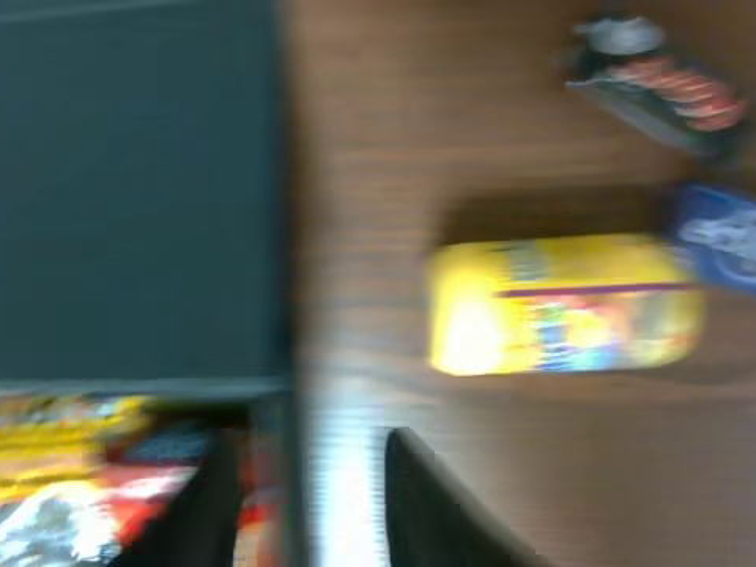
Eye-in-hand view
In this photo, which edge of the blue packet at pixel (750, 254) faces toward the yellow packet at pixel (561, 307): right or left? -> left
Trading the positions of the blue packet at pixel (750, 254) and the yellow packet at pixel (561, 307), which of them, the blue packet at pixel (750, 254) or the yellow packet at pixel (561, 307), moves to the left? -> the blue packet
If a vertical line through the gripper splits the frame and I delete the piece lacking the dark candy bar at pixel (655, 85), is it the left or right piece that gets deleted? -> left
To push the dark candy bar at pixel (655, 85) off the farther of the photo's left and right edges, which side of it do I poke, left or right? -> right
